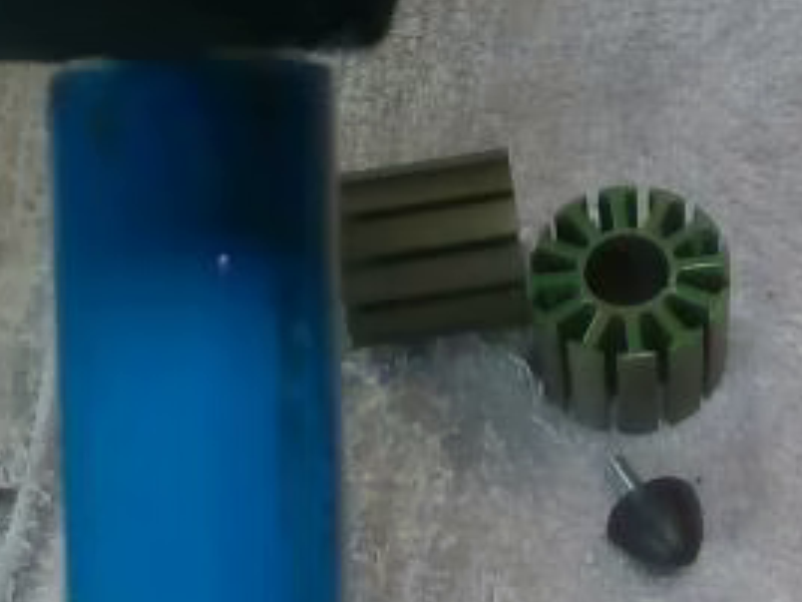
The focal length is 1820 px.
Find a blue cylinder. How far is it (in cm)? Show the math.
Pixel: (193, 166)
Edge pixels: (66, 544), (335, 536)
Apparent size = sqrt((335 - 66)**2 + (544 - 536)**2) = 269 px
True size ~ 1.4 cm
Depth = focal length * true size / apparent size = 1820 * 1.4 / 269 = 9.5 cm
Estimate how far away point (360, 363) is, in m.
0.426
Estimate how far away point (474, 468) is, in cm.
40.7
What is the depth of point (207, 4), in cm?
8.6
